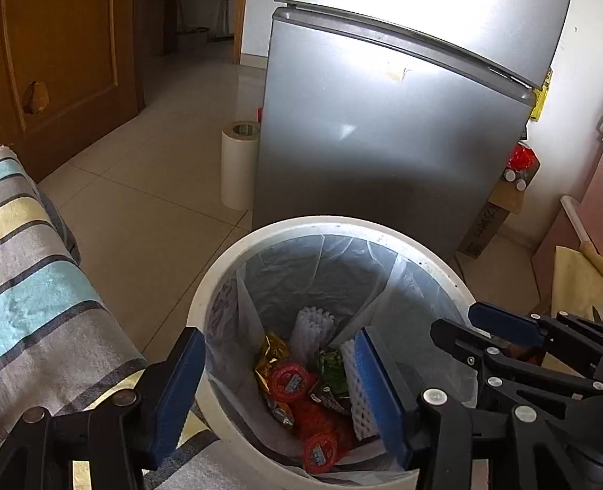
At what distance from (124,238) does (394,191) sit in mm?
728

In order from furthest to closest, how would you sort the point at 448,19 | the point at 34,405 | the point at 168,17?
the point at 168,17 > the point at 448,19 > the point at 34,405

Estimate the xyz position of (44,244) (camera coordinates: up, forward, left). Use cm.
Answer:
(0.1, 18.0, 18.3)

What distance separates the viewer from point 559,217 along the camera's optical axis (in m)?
0.909

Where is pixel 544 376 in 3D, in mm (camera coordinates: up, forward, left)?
(-58, 108, -111)

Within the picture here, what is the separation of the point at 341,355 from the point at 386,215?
38.7 cm

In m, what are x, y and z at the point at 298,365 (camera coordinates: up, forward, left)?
(-0.131, 0.339, 0.003)

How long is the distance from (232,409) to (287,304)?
16.3 cm

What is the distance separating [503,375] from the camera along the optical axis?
122mm

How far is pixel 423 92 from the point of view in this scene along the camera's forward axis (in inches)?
18.33

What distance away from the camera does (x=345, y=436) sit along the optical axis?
29.9 cm

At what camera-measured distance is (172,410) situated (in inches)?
2.93

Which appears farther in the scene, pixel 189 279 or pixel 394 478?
pixel 189 279

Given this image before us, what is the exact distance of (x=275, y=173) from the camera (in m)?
0.690

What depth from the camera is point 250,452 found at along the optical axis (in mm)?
155

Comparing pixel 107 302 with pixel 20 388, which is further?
pixel 107 302

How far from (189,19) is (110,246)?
2.672 m

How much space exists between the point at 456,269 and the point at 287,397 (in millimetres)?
811

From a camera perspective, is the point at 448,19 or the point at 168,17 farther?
the point at 168,17

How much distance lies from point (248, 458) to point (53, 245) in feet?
0.641

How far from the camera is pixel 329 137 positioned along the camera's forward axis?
23.06 inches

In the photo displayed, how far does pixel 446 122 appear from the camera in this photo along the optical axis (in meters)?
0.483

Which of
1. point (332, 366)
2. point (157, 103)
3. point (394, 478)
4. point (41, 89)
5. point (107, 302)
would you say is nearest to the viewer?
point (394, 478)
